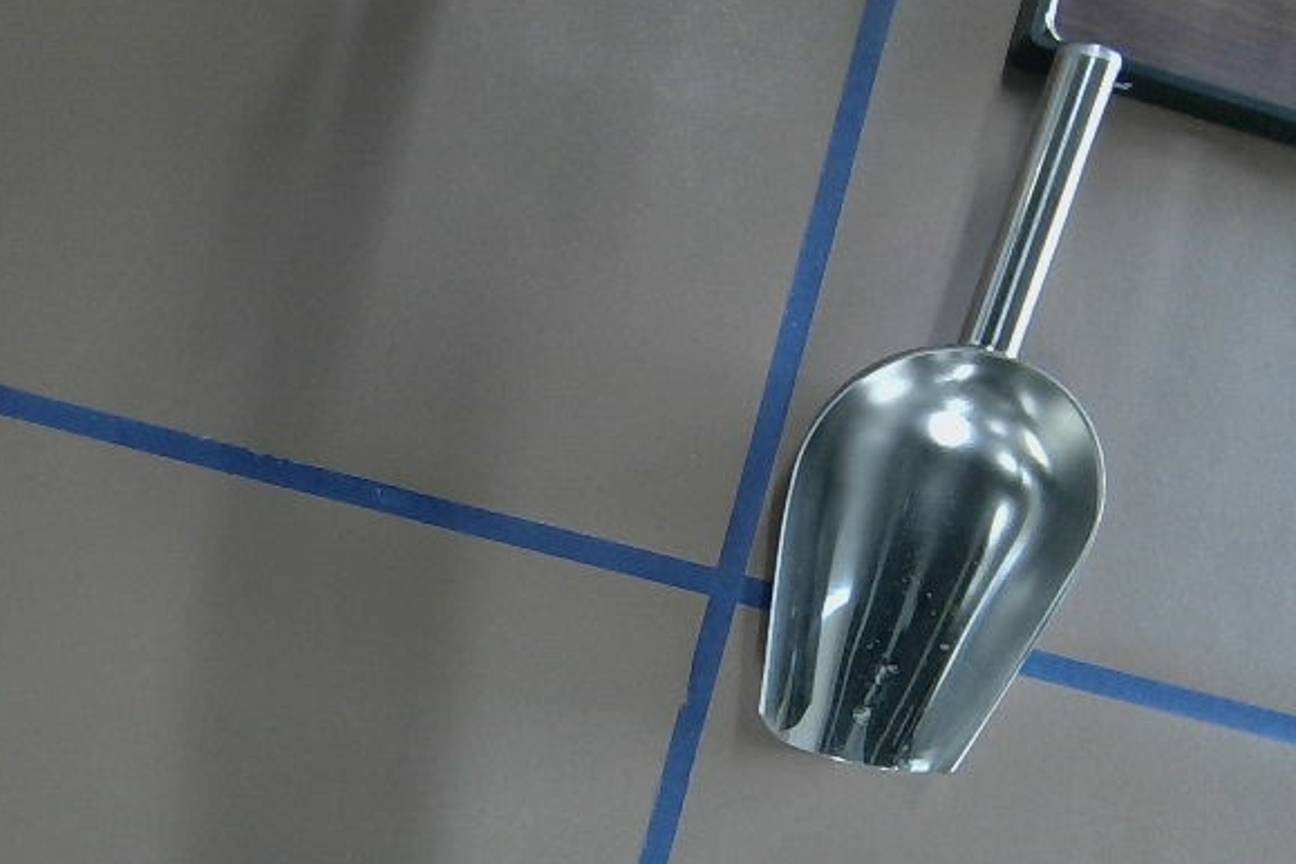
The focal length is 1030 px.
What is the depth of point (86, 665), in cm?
35.8
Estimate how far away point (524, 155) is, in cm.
35.9
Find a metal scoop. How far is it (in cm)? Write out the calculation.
Position in the image: (945, 491)
Endpoints: (882, 363), (1102, 473)
Span in pixels = √((1102 − 882)² + (473 − 363)²) = 246 px
Actual span ≈ 7.7 cm
Distance = focal length × actual span ÷ span in pixels = 1030 × 7.7 ÷ 246 = 32.2 cm
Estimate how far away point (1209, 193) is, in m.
0.365
